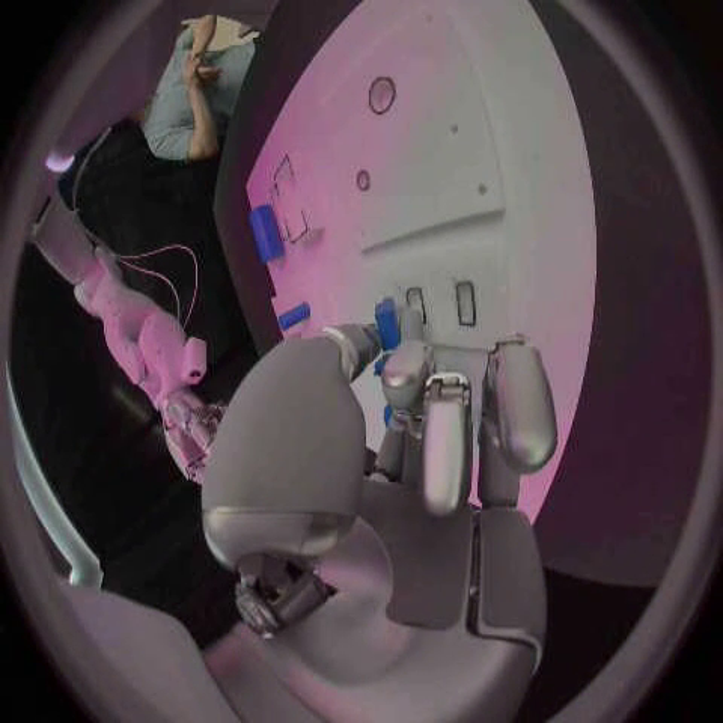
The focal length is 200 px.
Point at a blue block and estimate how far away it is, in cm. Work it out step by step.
Position in the image: (267, 237)
Edges: (258, 206), (273, 258)
Size in pixels = √((273 - 258)² + (258 - 206)²) = 54 px
Real size ≈ 5.9 cm
Distance from the camera = focal length × real size / size in pixels = 200 × 5.9 / 54 = 21.9 cm
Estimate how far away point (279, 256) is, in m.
0.256
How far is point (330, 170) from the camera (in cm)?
14.1
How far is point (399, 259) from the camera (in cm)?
14.0
